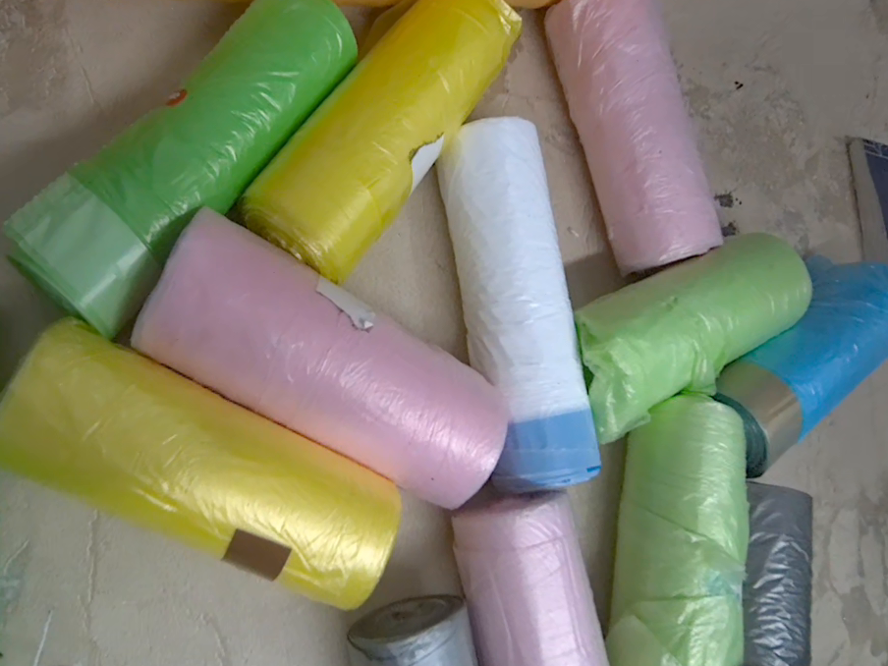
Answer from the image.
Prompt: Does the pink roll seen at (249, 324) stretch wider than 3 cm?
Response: yes

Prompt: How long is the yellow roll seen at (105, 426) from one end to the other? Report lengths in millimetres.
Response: That's around 125 mm.

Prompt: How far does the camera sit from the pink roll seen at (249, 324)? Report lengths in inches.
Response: 8.3 in from the camera.

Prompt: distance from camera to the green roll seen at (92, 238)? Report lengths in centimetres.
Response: Estimated at 20.8 cm.

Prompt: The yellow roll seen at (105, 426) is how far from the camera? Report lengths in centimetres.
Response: 19.4 cm, roughly.

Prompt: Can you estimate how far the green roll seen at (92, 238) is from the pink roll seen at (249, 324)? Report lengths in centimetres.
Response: approx 5.5 cm

